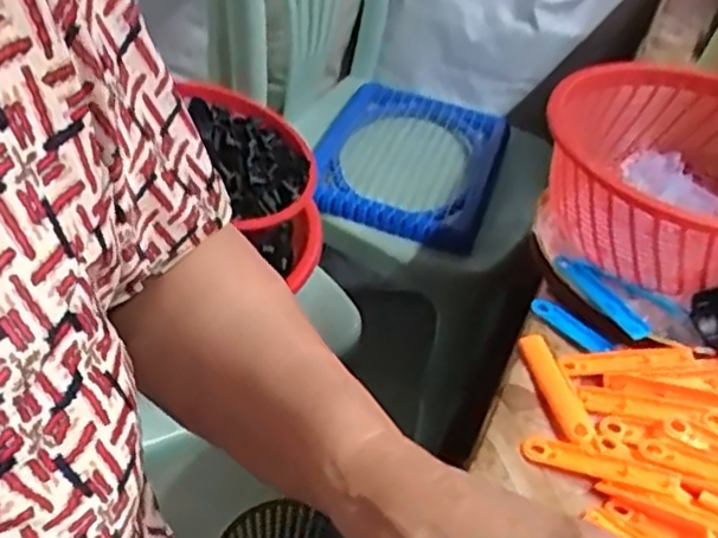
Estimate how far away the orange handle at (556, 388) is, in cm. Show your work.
Opposite edges: (527, 334), (582, 443)
True size ≈ 6.9 cm
Apparent size = √((582 − 527)² + (443 − 334)²) = 122 px
Focal length ≈ 750 px
Distance from the camera = focal length × true size / apparent size = 750 × 6.9 / 122 = 42.4 cm
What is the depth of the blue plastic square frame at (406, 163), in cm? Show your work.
Opposite edges: (318, 140), (490, 195)
True size ≈ 25.5 cm
Apparent size = √((490 − 318)² + (195 − 140)²) = 181 px
Distance from the camera = focal length × true size / apparent size = 750 × 25.5 / 181 = 105.7 cm
